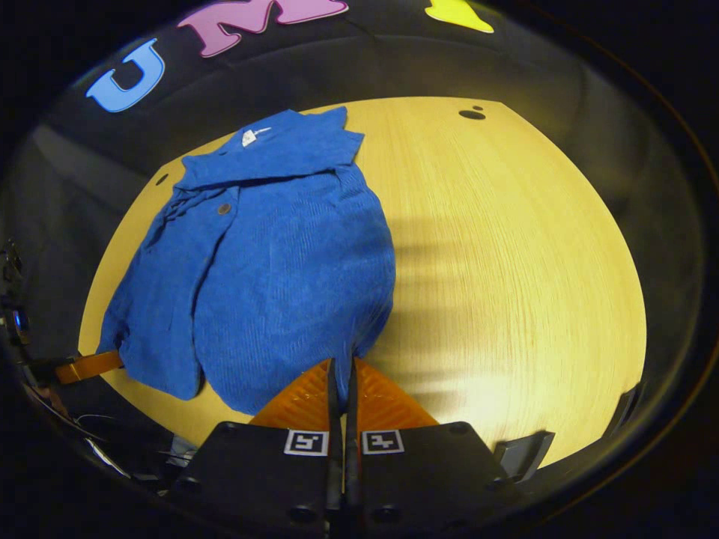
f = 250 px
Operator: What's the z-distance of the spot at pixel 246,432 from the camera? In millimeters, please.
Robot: 59
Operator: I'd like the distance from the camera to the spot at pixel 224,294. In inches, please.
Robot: 8.4
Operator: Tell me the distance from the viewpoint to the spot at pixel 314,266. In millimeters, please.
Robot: 213
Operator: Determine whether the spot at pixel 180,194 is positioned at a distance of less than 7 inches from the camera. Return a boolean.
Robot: False
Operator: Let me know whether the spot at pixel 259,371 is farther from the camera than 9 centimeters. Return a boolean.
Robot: True
